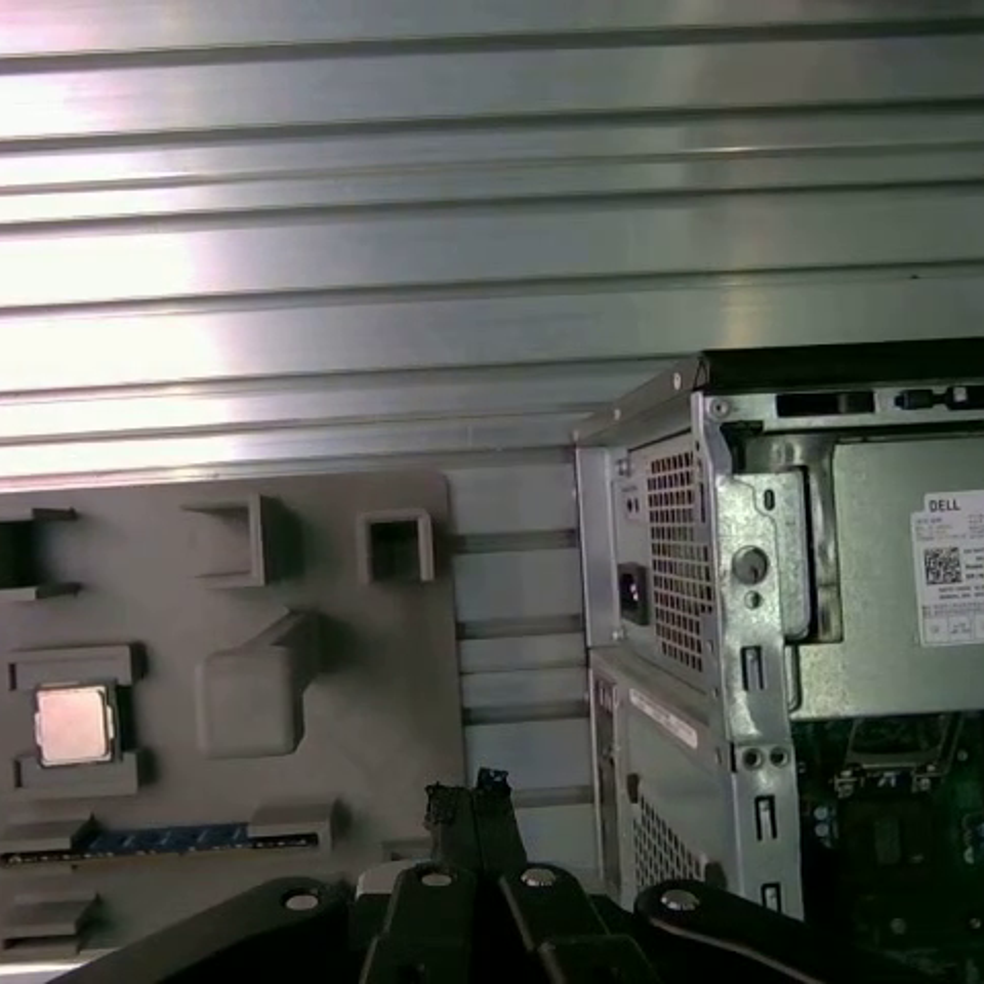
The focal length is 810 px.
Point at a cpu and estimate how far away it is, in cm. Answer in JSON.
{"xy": [74, 724], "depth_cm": 35.3}
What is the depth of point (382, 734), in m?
0.37
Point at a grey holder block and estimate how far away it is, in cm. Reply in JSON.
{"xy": [365, 698], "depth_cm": 37.0}
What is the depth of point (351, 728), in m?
0.37
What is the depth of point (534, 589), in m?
0.38
